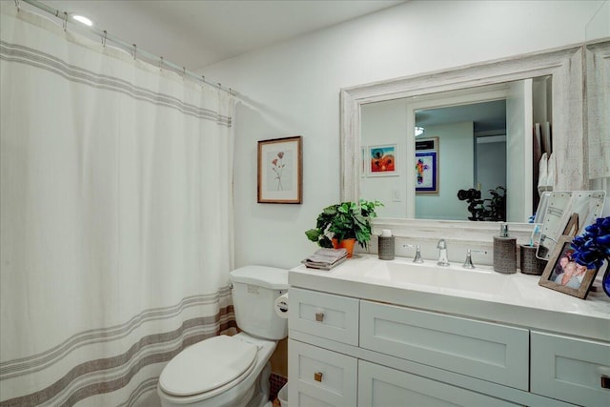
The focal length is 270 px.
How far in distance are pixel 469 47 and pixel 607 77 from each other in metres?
0.53

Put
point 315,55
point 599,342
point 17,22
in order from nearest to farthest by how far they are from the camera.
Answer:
1. point 599,342
2. point 17,22
3. point 315,55

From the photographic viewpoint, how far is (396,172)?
1519 millimetres

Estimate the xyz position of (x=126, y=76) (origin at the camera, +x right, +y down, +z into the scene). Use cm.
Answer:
(-91, -64, 139)

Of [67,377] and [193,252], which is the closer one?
[67,377]

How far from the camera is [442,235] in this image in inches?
54.6

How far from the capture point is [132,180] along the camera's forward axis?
1.43 m

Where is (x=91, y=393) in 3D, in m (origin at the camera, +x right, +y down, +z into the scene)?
(-0.99, 0.87, 1.26)

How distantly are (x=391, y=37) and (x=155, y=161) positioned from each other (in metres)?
1.49

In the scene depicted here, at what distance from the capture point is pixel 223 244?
6.31 feet

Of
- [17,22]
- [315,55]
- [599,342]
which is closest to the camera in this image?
[599,342]

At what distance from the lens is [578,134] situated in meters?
1.12

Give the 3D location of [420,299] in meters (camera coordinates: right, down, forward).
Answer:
(0.41, 0.34, 0.96)

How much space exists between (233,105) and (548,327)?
208 cm

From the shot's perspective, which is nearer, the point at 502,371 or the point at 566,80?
the point at 502,371

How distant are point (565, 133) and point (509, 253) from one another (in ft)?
1.81

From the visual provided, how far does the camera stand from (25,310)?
41.8 inches

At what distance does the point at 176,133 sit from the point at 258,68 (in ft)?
2.52

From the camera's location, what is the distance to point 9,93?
104cm

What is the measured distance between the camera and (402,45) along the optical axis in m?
1.46

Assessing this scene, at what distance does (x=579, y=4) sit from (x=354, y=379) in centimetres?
179

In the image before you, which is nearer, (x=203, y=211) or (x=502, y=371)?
(x=502, y=371)

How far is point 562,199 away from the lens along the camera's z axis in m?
1.09
